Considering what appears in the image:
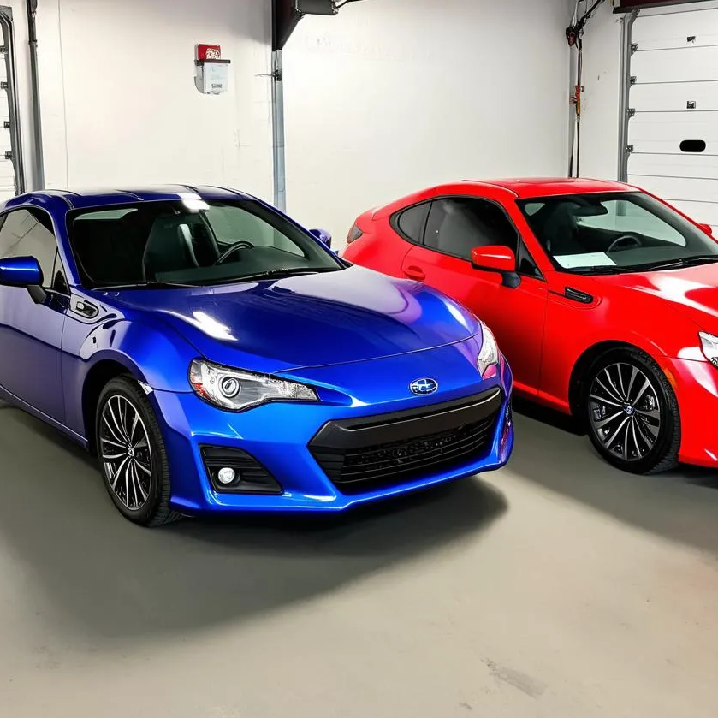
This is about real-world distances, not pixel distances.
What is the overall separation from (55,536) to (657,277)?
3.12 m

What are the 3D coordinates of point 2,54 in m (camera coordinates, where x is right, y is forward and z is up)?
(-3.02, 8.08, 2.59)

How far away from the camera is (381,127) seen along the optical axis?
34.3 feet

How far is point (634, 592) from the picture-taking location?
135 inches

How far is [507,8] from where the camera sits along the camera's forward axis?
11250 millimetres

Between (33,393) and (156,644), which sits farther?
(33,393)

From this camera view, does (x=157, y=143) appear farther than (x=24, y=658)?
Yes

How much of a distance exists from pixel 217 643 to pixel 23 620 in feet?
2.33

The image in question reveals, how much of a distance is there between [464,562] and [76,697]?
1.52 metres

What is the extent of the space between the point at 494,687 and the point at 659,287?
2.49m

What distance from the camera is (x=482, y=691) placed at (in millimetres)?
2832

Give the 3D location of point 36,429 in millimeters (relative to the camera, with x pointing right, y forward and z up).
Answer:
(-1830, 5425, -398)

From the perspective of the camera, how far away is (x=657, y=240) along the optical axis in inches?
214

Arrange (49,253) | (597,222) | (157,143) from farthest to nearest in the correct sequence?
1. (157,143)
2. (597,222)
3. (49,253)

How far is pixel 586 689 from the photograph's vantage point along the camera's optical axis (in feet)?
9.31

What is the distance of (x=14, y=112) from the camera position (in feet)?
26.9

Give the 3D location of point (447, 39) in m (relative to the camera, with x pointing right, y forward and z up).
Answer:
(1.00, 10.80, 3.63)

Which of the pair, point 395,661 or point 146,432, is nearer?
point 395,661

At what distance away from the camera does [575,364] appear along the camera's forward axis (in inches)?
192

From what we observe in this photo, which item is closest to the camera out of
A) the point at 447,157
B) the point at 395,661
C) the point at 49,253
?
the point at 395,661

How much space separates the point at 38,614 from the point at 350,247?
3.83m

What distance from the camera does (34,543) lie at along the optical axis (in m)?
3.91

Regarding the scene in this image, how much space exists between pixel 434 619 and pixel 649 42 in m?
9.71
